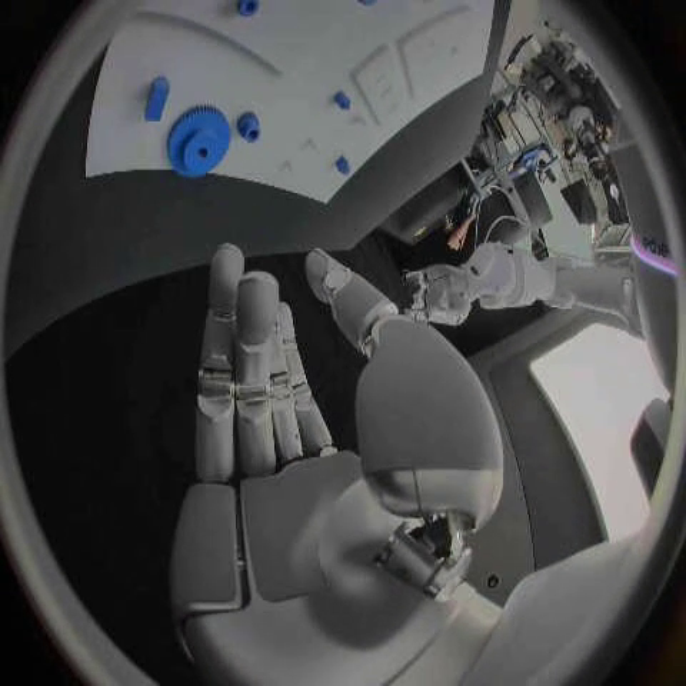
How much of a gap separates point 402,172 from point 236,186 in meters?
0.424

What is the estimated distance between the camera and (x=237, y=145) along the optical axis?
0.150 metres

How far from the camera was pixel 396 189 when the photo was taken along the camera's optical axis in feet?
1.670

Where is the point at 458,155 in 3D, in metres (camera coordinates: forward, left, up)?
(0.445, -0.398, 0.493)

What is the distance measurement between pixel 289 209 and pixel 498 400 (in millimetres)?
2890

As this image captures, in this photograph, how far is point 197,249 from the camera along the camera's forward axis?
25.0 cm

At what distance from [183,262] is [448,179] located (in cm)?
160.8

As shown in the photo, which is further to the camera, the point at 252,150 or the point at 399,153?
the point at 399,153

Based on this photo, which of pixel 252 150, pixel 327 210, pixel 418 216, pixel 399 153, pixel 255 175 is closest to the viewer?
pixel 252 150

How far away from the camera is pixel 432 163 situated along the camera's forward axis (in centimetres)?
44.2

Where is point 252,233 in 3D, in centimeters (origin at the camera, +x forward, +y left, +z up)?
(32.1, 15.9, 16.4)

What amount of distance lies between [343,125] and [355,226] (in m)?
0.427

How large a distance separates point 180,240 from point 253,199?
0.119 m

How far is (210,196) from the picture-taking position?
0.619ft

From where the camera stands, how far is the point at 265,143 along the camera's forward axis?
0.170 m

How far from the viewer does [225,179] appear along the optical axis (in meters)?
0.182

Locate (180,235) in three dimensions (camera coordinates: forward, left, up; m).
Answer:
(0.200, 0.216, 0.119)

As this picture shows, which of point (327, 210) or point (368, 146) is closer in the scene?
point (368, 146)

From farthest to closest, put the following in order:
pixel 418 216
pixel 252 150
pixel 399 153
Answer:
pixel 418 216, pixel 399 153, pixel 252 150

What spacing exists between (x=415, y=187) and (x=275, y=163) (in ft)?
1.833

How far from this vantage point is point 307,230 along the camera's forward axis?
0.456 meters

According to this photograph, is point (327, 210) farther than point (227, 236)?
Yes

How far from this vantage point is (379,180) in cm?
41.1
